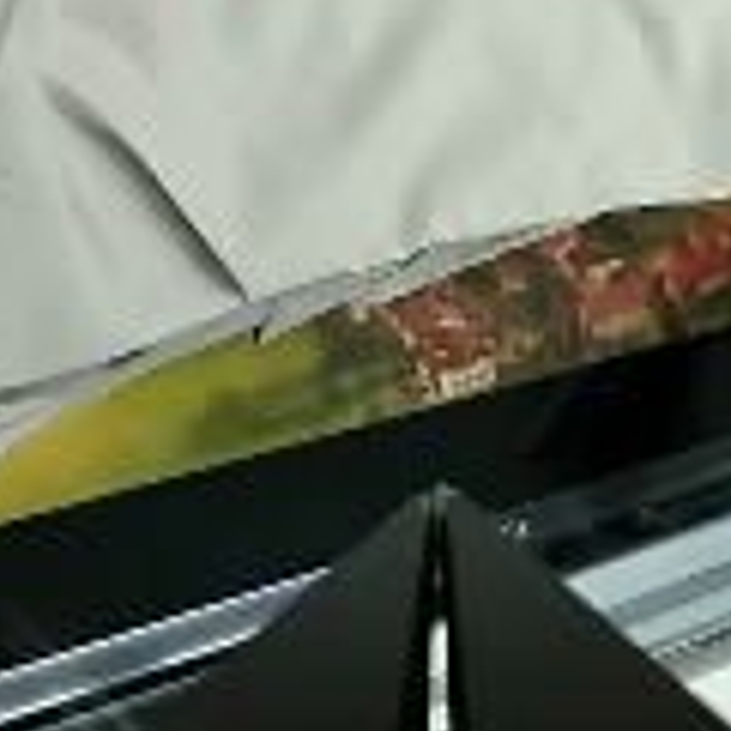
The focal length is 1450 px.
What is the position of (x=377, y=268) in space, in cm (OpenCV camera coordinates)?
(0.3, -2.5, 37.5)

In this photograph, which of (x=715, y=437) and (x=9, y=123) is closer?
(x=9, y=123)

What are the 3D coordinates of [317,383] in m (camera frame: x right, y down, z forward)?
(-0.013, 0.005, 0.393)

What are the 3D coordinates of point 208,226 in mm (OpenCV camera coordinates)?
(-37, -33, 344)

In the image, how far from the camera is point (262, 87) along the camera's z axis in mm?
352

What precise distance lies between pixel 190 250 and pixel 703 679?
23.1 cm

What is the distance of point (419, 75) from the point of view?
1.217ft

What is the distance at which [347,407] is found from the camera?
1.307 feet

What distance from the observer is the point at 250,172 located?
0.350m

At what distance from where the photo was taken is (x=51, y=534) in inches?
14.29

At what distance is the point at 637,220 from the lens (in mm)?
444

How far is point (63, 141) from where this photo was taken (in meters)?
0.329

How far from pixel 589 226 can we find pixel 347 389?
9.4 cm

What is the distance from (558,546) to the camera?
44.0 centimetres

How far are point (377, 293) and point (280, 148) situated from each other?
56mm

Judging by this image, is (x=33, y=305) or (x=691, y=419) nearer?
(x=33, y=305)

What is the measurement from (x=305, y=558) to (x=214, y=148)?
118 millimetres

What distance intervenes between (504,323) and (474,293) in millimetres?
14

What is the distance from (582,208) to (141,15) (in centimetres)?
13.4

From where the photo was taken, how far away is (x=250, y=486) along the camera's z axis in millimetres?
388
